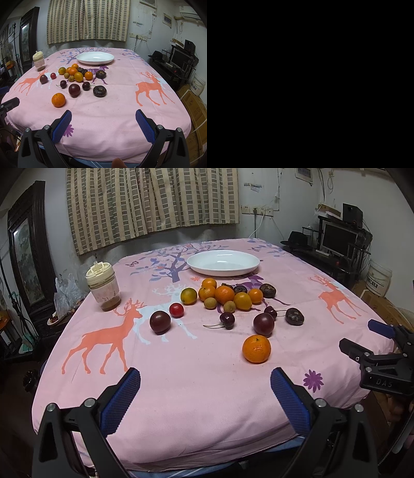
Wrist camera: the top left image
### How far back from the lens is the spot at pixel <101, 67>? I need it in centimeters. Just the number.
42.3

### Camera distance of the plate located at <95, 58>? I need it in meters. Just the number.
0.558

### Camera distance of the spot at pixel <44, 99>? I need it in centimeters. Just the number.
21.9

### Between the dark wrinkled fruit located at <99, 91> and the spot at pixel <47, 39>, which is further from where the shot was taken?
spot at pixel <47, 39>

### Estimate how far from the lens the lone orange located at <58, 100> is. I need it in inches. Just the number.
7.6

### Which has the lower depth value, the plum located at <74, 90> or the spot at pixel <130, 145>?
spot at pixel <130, 145>

